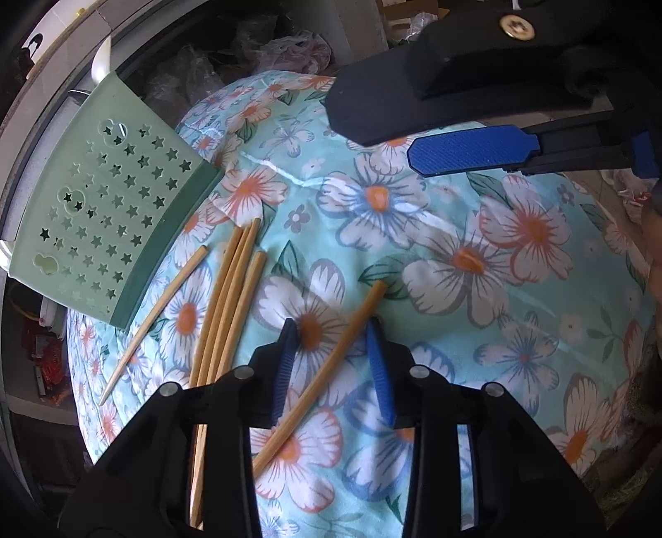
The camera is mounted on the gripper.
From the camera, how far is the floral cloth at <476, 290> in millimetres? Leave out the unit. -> 111
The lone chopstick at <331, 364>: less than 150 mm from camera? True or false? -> true
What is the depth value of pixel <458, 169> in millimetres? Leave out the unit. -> 94
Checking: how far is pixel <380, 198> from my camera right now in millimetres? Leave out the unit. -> 146
